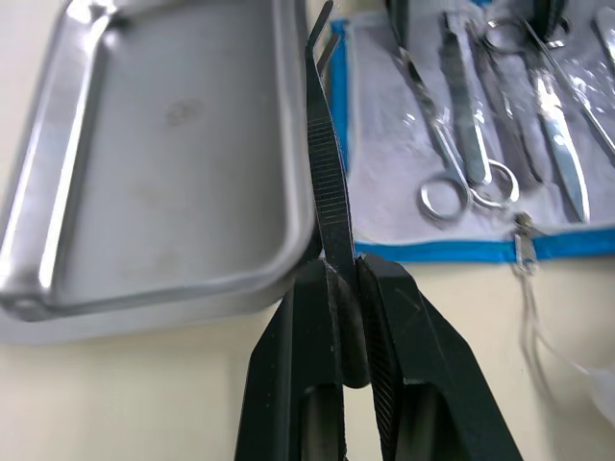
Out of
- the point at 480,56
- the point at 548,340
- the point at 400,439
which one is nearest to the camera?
the point at 400,439

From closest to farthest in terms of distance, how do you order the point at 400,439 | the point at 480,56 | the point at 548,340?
the point at 400,439, the point at 548,340, the point at 480,56

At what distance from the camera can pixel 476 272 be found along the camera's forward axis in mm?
169

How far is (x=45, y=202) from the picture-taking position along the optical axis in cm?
23.9

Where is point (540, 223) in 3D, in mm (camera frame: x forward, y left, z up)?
(165, -102, 4)

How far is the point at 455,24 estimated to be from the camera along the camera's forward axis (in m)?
0.216

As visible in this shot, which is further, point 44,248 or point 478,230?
point 44,248

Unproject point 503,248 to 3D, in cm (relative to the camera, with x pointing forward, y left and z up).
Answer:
(16.7, -8.6, -0.7)

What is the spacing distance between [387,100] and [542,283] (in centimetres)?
12.2

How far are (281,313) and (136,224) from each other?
0.186m

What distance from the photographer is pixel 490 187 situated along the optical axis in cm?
17.4

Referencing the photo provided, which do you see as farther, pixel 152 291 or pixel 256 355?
pixel 152 291

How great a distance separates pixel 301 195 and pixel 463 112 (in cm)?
9.4

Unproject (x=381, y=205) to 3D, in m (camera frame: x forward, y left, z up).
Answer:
(0.188, -0.035, 0.013)

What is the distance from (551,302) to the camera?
158 millimetres

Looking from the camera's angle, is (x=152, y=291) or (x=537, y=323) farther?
(x=152, y=291)

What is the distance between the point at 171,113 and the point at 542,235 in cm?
23.5

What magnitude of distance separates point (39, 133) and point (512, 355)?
308mm

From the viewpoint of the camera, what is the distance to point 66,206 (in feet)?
0.810

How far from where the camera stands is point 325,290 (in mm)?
77

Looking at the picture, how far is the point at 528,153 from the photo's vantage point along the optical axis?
0.176 metres

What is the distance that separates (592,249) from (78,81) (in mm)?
350

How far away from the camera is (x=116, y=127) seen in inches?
10.66
